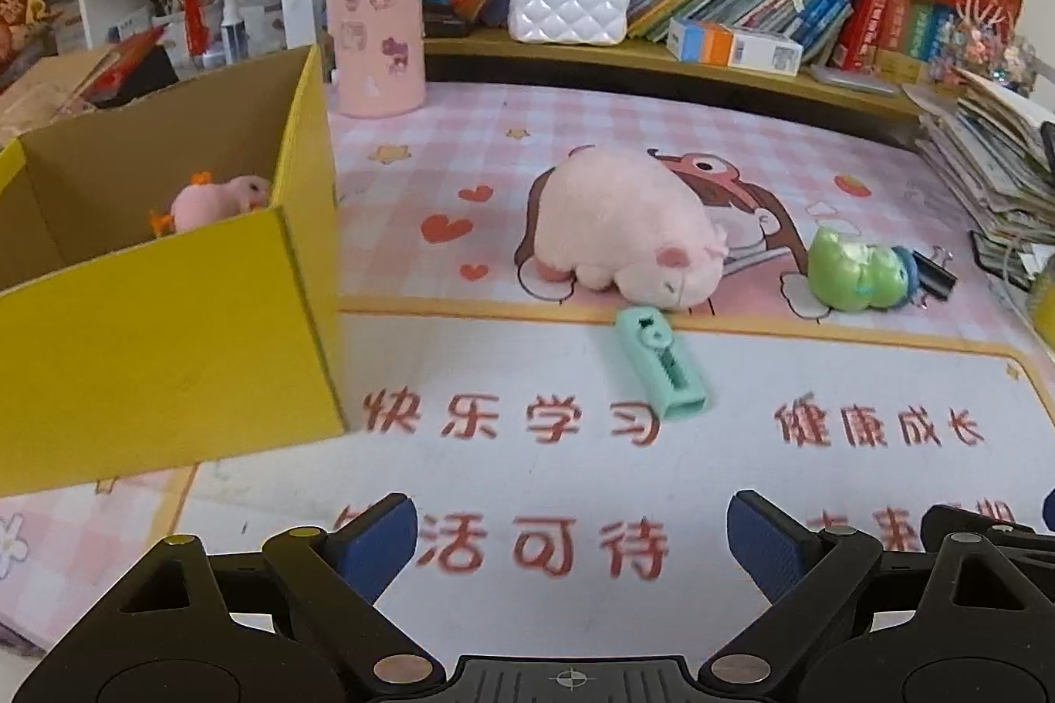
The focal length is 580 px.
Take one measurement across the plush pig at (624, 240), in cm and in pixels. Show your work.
True size ≈ 7.8 cm
Endpoints: (611, 289), (649, 153)
Size in the image = √((649 − 611)² + (289 − 153)²) = 141 px
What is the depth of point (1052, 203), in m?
0.378
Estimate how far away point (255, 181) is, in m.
0.314
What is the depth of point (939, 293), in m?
0.357
